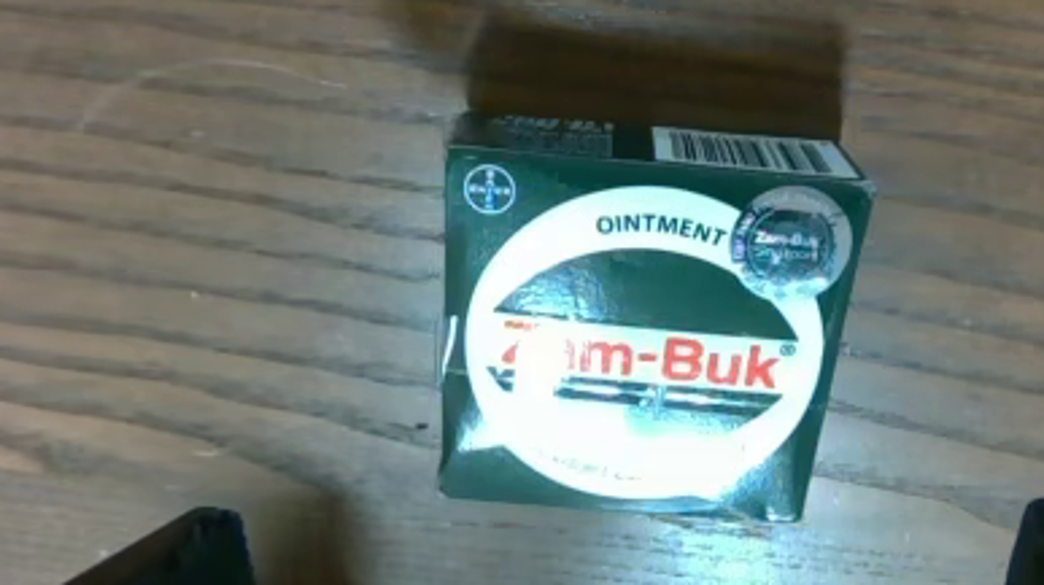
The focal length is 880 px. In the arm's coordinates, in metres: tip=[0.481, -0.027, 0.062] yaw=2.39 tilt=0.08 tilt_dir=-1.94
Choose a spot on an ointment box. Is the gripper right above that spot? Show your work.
Ointment box: at (651, 351)
Going straight down, the gripper lands at: (610, 349)
Error right in the picture: about 0.006 m
Error up in the picture: about 0.000 m
Picture right, in the arm's axes = (cos(yaw), sin(yaw)) = (cos(2.39), sin(2.39)) = (-0.731, 0.683)
Picture up, in the arm's axes = (-sin(yaw), cos(yaw)) = (-0.683, -0.731)
Move = error right * picture right + error up * picture up = 0.006 * (-0.731, 0.683) + 0.000 * (-0.683, -0.731) = (-0.004, 0.004) m
New position = tip + move = (0.481, -0.027) + (-0.004, 0.004) = (0.477, -0.023) m
Distance to move = sqrt((-0.004)^2 + 0.004^2) = 0.006 m
Lined up (within 0.02 m)? 0.006 < 0.02, so yes
